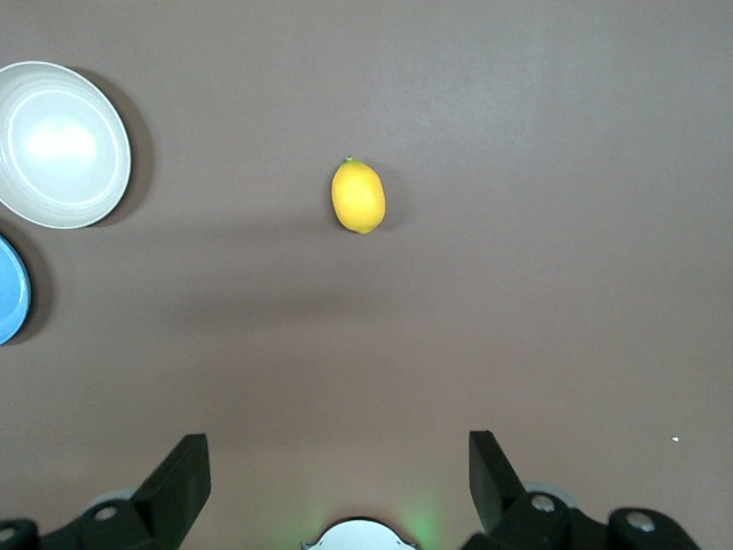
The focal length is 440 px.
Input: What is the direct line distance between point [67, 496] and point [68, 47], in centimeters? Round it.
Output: About 67 centimeters.
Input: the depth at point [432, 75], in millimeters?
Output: 535 millimeters or so.
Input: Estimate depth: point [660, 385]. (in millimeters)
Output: Depth: 626 millimeters.
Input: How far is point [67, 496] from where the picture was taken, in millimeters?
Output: Approximately 707 millimeters.
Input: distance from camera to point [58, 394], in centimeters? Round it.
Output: Its depth is about 66 centimeters.
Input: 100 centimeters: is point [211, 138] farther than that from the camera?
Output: No
